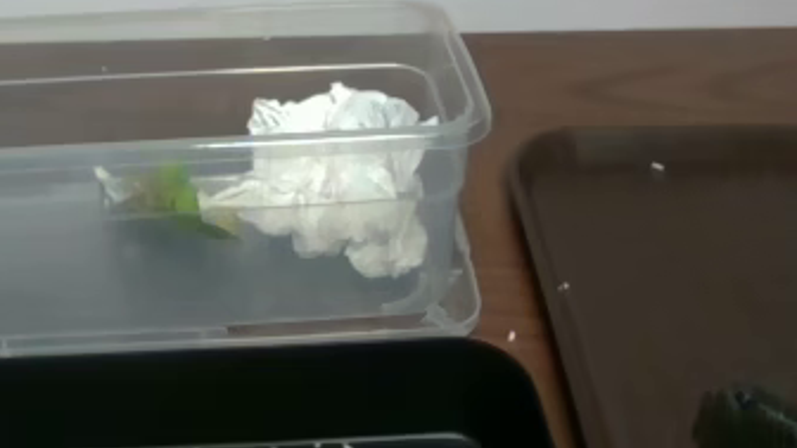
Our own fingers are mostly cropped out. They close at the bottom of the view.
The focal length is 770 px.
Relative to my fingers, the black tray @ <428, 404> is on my right.
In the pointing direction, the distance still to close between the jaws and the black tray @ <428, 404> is 5.6 inches.
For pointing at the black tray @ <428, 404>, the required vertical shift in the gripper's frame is down.
